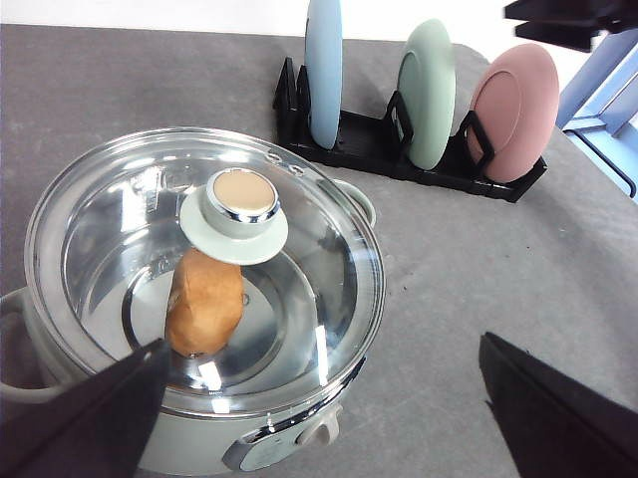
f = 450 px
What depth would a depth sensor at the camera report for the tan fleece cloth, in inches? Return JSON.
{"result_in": null}

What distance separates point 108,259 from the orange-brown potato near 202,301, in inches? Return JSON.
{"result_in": 3.8}

